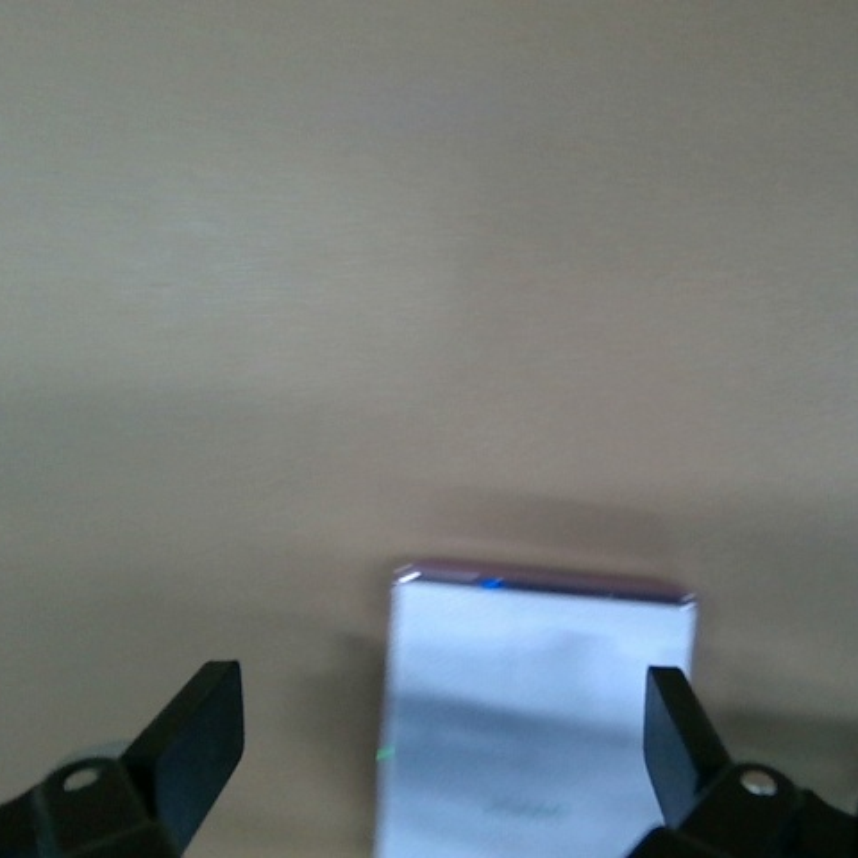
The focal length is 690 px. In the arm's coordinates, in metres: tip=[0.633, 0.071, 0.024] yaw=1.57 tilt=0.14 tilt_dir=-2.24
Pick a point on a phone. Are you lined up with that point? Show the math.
Phone: pixel (510, 755)
Going straight down, the gripper lands at: (459, 663)
Error right in the picture ~ 0.013 m
Error up in the picture ~ -0.024 m
Picture right, in the arm's axes = (cos(yaw), sin(yaw)) = (cos(1.57), sin(1.57)) = (0.001, 1.000)
Picture up, in the arm's axes = (-sin(yaw), cos(yaw)) = (-1.000, 0.001)
Move = error right * picture right + error up * picture up = 0.013 * (0.001, 1.000) + (-0.024) * (-1.000, 0.001) = (0.024, 0.013) m
Target = tip + move = (0.633, 0.071) + (0.024, 0.013) = (0.657, 0.084) m
Distance to move = sqrt(0.024**2 + 0.013**2) = 0.027 m
Lined up (within 0.02 m)? 0.027 >= 0.02, so no
